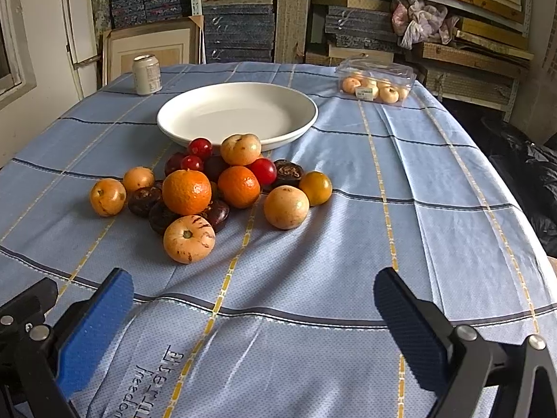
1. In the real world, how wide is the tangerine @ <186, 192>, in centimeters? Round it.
Approx. 5 cm.
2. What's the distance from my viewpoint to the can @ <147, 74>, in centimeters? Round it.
Approx. 60 cm.
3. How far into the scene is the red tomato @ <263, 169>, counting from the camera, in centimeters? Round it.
Approx. 32 cm.
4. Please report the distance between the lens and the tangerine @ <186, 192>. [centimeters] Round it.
Approx. 26 cm.
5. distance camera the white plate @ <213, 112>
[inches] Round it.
Approx. 20 in.
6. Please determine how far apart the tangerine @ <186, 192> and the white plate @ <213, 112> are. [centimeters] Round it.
Approx. 28 cm.
